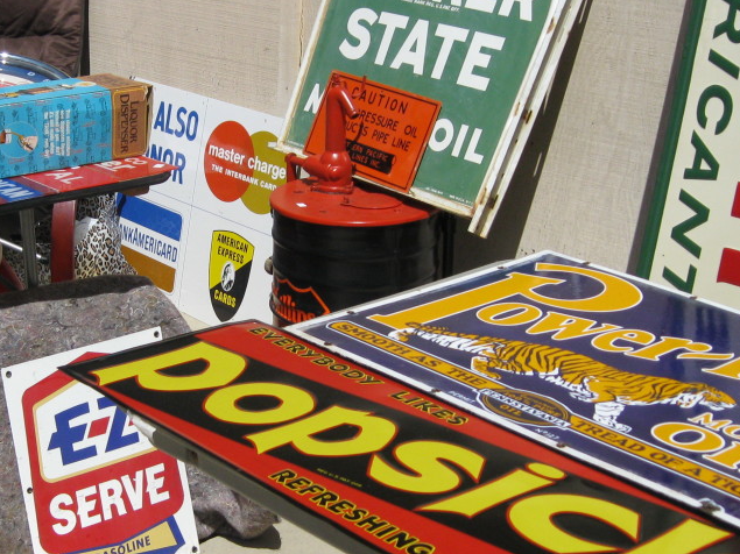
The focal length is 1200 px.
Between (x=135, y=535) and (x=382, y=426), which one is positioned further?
(x=135, y=535)

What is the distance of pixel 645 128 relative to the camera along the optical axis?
3064 mm

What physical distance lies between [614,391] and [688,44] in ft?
4.29

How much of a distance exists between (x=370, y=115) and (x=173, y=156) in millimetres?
1309

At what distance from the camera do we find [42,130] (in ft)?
9.18

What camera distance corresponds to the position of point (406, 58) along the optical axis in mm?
3246

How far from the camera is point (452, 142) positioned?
3.11 metres

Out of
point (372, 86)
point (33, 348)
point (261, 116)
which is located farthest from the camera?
point (261, 116)

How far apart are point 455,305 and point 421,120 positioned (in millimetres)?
1234

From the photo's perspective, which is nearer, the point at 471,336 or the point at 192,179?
the point at 471,336

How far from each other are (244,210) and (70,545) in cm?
157

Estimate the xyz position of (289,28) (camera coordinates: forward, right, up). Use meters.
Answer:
(3.93, -0.26, 0.82)

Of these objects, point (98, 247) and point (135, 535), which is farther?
point (98, 247)

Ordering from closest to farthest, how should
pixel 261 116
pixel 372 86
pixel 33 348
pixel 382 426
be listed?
1. pixel 382 426
2. pixel 33 348
3. pixel 372 86
4. pixel 261 116

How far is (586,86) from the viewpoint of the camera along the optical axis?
3178 mm

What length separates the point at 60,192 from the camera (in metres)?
2.69

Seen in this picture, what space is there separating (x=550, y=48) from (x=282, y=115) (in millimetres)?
1214

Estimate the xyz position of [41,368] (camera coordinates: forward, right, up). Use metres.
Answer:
(2.72, -0.76, -0.21)

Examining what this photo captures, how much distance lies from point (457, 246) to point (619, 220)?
565mm

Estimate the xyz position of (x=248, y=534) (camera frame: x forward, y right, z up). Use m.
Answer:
(3.09, -0.31, -0.66)

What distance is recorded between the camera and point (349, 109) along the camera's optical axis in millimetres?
3150

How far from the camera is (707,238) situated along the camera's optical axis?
2810 millimetres

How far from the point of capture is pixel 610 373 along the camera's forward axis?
1789mm
